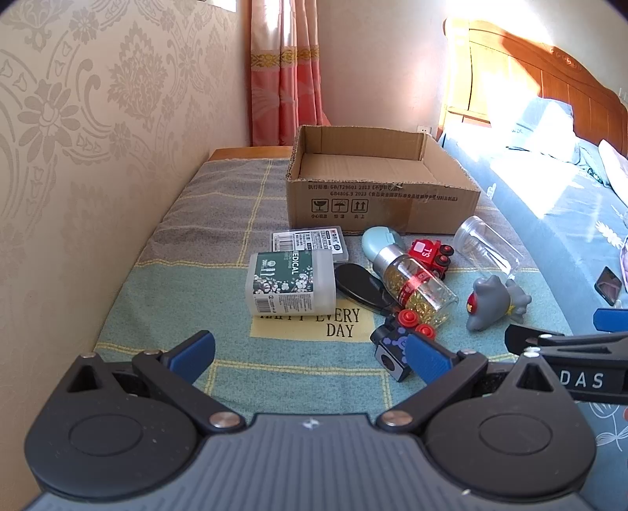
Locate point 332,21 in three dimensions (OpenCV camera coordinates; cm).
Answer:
(11.0, -119.9, 107.7)

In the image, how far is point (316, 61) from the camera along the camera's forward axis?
100.9cm

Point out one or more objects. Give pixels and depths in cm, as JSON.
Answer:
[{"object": "black spoon", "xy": [359, 285], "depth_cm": 30.3}, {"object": "cardboard box", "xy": [377, 197], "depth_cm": 34.0}, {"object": "blanket", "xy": [165, 315], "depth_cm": 28.2}, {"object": "small black toy", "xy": [397, 344], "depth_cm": 23.2}, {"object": "red toy car", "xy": [430, 256], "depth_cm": 31.1}, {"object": "white tub", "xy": [291, 283], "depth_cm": 26.4}]

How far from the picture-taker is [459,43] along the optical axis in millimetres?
1009

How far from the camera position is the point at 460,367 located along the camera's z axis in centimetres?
7.9

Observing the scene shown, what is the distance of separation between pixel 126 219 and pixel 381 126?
150.9 cm

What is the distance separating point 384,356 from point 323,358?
0.054 metres

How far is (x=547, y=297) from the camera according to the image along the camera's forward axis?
29.6 centimetres

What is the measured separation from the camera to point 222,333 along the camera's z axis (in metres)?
0.271

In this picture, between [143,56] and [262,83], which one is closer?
[143,56]

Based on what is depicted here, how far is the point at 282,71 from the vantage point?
2.719ft

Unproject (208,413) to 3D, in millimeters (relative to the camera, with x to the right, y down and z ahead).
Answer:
(-24, 36, 61)

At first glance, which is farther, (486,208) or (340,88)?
(340,88)

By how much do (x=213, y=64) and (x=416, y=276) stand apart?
0.645m

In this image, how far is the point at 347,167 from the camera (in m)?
0.502

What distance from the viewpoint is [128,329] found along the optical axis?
0.263 meters

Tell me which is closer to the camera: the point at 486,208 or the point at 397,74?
the point at 486,208

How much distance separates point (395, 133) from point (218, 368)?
1.667 ft
